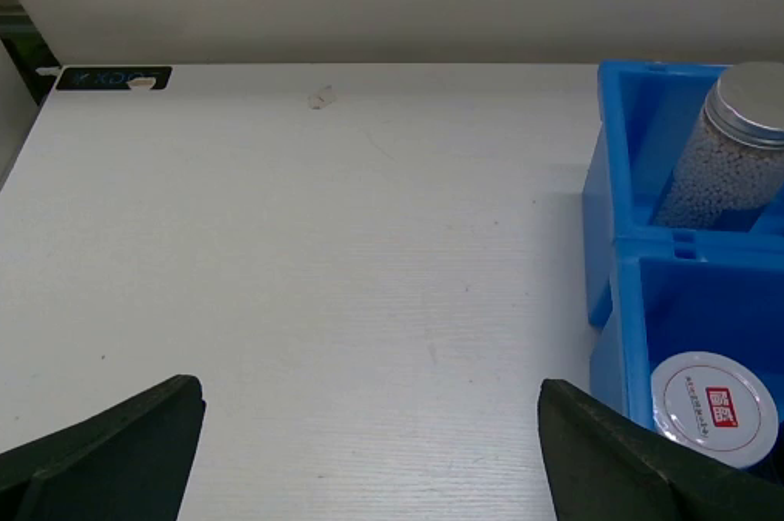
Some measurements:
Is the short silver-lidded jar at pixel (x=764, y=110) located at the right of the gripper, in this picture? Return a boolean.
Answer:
true
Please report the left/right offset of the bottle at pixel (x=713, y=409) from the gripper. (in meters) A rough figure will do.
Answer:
right 0.16
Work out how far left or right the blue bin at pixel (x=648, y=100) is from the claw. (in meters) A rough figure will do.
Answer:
right 0.18
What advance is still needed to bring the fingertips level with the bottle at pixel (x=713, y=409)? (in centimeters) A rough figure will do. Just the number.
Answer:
7
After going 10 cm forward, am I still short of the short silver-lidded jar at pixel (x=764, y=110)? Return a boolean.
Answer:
true
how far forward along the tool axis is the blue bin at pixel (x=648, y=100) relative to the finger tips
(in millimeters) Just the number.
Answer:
297
